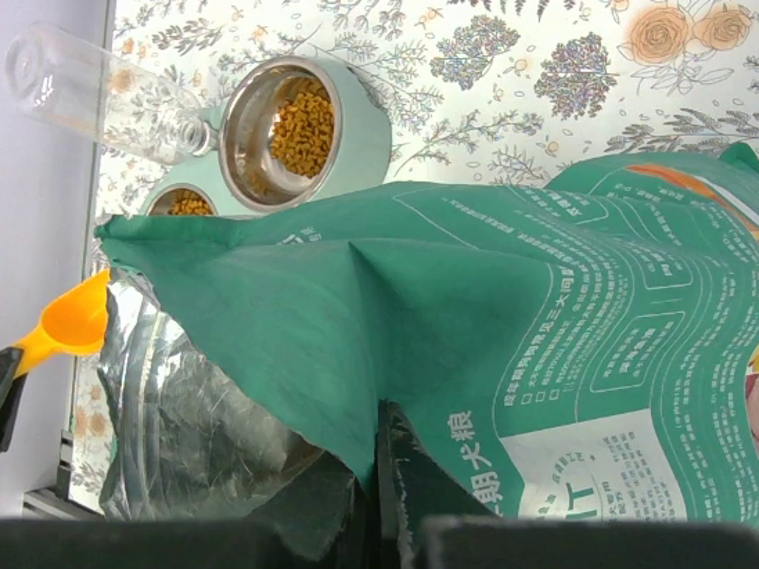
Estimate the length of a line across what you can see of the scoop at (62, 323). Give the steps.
Real span: about 5.5 cm
Edges: (50, 304), (82, 355)
Apparent span = sqrt((82 - 50)^2 + (355 - 304)^2) = 60 px
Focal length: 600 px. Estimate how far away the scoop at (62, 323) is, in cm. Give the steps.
Distance = focal length * real span / apparent span = 600 * 5.5 / 60 = 55.0 cm
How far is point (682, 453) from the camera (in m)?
0.18
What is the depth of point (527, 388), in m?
0.16
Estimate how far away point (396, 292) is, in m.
0.14
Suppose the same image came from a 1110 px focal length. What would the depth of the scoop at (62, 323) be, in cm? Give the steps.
Distance = focal length * real span / apparent span = 1110 * 5.5 / 60 = 101.8 cm
